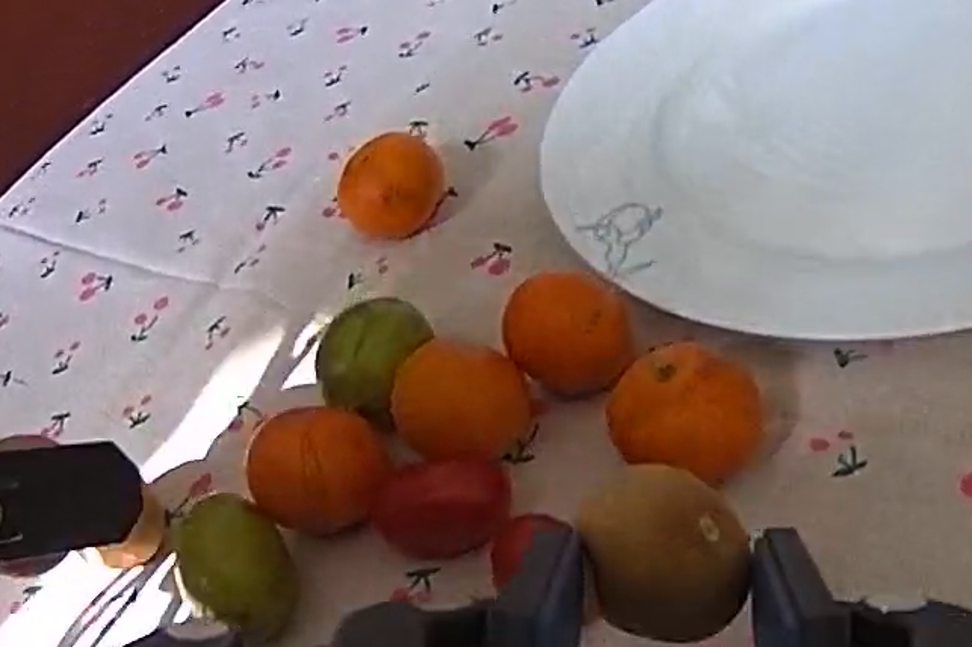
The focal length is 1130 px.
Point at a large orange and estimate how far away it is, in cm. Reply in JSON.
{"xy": [688, 407], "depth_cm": 22.2}
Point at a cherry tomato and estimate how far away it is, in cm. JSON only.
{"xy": [436, 510], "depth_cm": 23.1}
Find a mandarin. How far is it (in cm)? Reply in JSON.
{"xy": [461, 401], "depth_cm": 24.4}
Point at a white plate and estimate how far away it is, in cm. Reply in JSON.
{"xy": [922, 120], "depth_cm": 30.1}
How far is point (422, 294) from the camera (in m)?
0.308
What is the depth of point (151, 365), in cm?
31.6
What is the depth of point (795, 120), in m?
0.316
